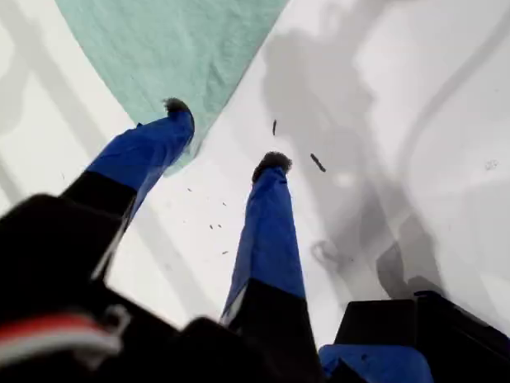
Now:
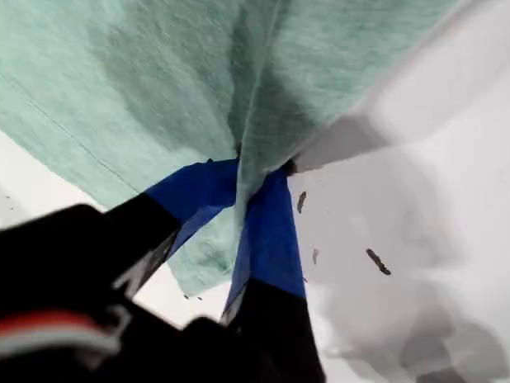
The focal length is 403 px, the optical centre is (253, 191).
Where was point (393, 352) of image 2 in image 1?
[353, 238]
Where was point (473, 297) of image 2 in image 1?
[392, 159]
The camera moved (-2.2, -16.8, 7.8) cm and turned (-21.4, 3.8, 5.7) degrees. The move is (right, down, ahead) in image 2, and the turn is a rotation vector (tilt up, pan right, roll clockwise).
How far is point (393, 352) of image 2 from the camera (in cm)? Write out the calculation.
Same point in image 1: (353, 238)
Lens distortion: small
With the camera's turn undone = (353, 238) rotated by (21.4, -3.8, -5.7) degrees = (324, 76)
Shift in y = 76 - 352 = -276 px
Pixels from centre = 76 - 191 = -115 px
Depth = (focal length * move down - pixels from centre * move ahead) / shift = (403 * (-16.8) - (-115) * 7.8) / (-276) = (-6770.4 - (-897)) / (-276) = -5873.4 / (-276) = 21.3 cm
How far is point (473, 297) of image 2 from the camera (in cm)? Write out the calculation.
Same point in image 1: (392, 159)
Lens distortion: small
With the camera's turn undone = (392, 159) rotated by (21.4, -3.8, -5.7) degrees = (364, -17)
Shift in y = -17 - 297 = -314 px
Pixels from centre = -17 - 191 = -208 px
Depth = (focal length * move down - pixels from centre * move ahead) / shift = (403 * (-16.8) - (-208) * 7.8) / (-314) = (-6770.4 - (-1622.4)) / (-314) = -5148 / (-314) = 16.4 cm
